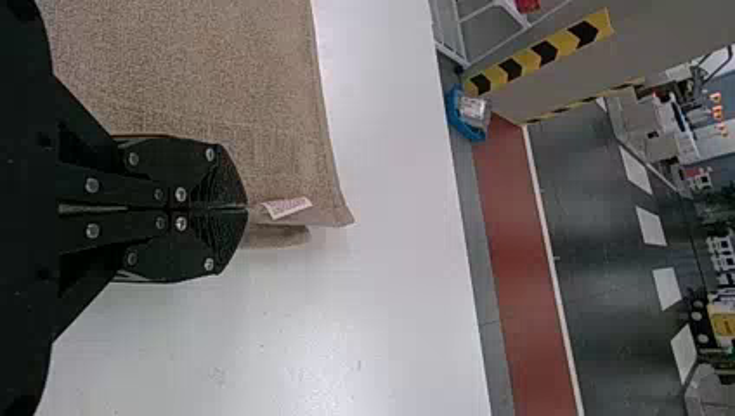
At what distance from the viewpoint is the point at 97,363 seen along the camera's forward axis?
161mm

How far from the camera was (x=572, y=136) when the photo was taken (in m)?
3.986

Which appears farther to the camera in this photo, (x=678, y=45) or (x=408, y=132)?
(x=678, y=45)

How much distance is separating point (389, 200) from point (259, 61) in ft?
0.485

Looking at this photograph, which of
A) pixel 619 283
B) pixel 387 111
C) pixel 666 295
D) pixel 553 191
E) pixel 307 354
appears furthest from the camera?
pixel 666 295

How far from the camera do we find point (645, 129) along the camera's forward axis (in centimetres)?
581.0

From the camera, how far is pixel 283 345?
223 mm

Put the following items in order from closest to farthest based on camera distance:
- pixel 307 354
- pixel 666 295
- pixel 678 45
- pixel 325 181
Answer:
pixel 307 354, pixel 325 181, pixel 678 45, pixel 666 295

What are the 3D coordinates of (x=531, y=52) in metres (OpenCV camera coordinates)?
(0.847, -0.823, 2.004)

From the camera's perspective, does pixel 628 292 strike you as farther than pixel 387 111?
Yes

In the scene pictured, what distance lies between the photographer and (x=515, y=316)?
2.162m

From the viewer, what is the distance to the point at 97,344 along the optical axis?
0.534 feet

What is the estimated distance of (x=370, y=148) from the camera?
1.066 ft

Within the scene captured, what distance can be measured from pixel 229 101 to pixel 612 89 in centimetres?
275.1

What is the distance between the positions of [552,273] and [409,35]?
268.6 centimetres

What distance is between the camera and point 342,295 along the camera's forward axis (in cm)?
26.3

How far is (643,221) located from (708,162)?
8212 mm

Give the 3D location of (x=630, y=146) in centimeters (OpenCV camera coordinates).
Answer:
(428.3, -100.1, 622.2)

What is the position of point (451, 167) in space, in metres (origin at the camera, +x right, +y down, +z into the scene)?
(0.085, -0.043, 0.410)

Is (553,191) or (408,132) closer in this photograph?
(408,132)

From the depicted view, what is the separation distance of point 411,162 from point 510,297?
203.8 cm

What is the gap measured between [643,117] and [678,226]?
4.248 m

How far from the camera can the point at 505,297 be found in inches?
83.58
